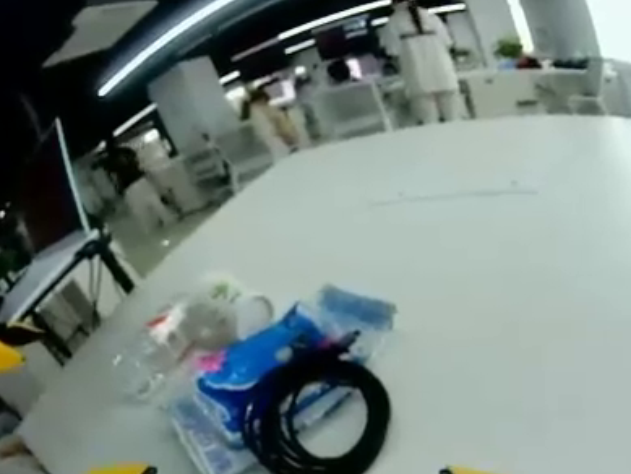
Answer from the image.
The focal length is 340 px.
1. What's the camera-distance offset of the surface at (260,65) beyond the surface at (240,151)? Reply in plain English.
Estimated 3.1 feet.
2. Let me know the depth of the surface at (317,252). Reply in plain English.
1.6 feet or so.
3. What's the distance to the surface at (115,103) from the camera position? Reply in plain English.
About 13.6 feet from the camera.
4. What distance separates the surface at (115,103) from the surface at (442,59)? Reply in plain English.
That's roughly 14.0 feet.
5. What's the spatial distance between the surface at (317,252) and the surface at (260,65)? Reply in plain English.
About 11.6 feet apart.
